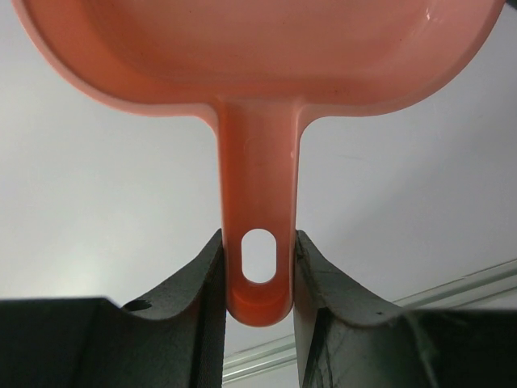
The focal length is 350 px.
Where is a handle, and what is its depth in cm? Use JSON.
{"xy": [258, 131], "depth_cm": 11.2}
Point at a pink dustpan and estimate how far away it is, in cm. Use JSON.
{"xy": [258, 65], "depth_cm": 12.1}
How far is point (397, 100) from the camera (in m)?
0.105
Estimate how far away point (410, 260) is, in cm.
47.0
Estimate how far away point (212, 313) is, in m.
0.085
